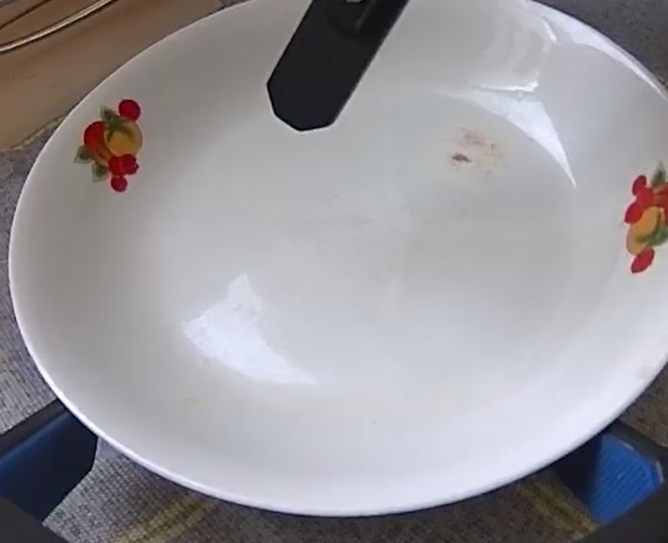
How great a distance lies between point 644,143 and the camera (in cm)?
16.6

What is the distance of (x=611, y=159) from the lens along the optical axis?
6.92 inches

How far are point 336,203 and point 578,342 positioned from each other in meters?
0.08

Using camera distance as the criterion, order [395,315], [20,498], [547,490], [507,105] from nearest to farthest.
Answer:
[20,498], [547,490], [395,315], [507,105]

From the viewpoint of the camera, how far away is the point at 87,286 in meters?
0.17

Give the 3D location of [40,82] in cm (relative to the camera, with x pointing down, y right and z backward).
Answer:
(-8.0, -12.5, -27.2)

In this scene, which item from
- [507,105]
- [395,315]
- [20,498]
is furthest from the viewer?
[507,105]

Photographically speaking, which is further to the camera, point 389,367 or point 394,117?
point 394,117

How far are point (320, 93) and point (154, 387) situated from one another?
0.07 meters

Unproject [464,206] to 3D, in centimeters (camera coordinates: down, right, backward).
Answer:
(-1.7, 3.6, -18.8)

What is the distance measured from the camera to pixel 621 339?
138mm

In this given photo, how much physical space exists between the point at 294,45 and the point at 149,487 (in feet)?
0.35

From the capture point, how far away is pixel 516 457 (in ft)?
0.38

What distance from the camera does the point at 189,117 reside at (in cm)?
20.9

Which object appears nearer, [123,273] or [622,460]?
[622,460]

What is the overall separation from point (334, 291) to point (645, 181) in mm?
83

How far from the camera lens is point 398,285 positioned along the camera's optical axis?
0.572ft

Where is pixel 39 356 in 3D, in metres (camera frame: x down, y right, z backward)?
(0.018, -0.060, -0.134)

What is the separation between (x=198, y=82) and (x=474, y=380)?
0.13 metres

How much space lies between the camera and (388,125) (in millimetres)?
209

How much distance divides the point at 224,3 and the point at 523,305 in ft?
0.60

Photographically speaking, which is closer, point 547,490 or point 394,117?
point 547,490

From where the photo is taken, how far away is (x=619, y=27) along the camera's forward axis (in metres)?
0.25
